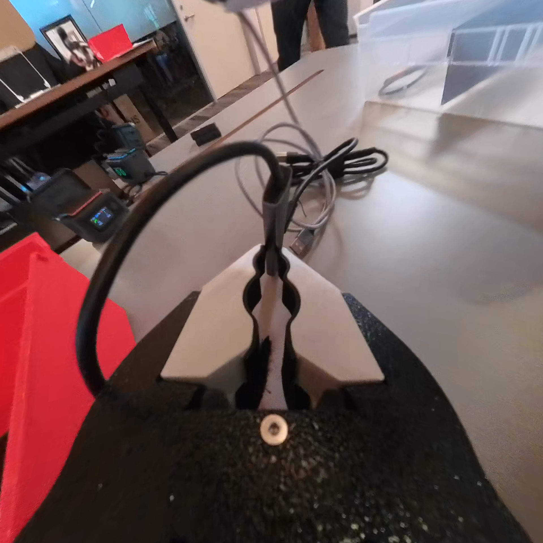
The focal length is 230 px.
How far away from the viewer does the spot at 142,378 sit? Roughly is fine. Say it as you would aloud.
Six centimetres.

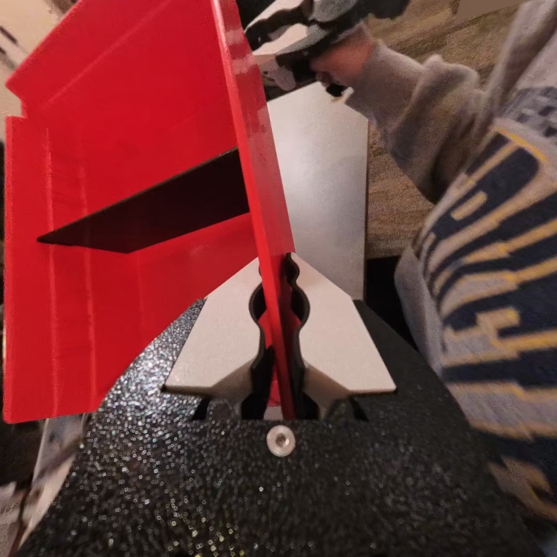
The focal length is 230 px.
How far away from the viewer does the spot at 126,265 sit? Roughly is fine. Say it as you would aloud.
Twenty-five centimetres.

